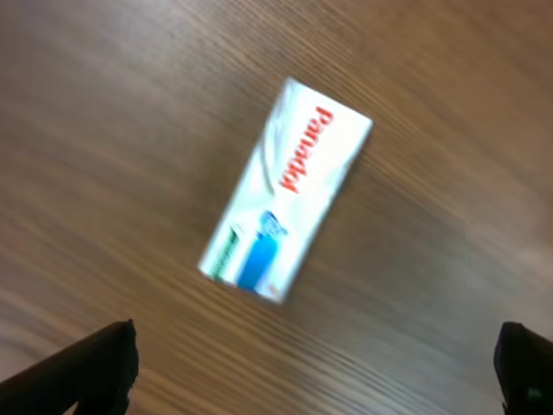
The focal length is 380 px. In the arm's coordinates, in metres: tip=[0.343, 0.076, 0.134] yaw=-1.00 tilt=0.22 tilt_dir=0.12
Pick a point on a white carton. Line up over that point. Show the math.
White carton: pixel (316, 130)
Where the gripper would land: (296, 215)
Gap right in the picture ≈ 0.009 m
Gap up in the picture ≈ 0.046 m
Picture right, in the arm's axes = (cos(yaw), sin(yaw)) = (cos(-1.00), sin(-1.00)) = (0.540, -0.841)
Picture up, in the arm's axes = (-sin(yaw), cos(yaw)) = (0.841, 0.540)
Move = gap right · picture right + gap up · picture up = 0.009 · (0.540, -0.841) + 0.046 · (0.841, 0.540) = (0.044, 0.017) m
Target = tip + move = (0.343, 0.076) + (0.044, 0.017) = (0.387, 0.093) m
Length of the move = √(0.044² + 0.017²) = 0.047 m
Already lined up (within 0.02 m)? 0.047 ≥ 0.02, so no
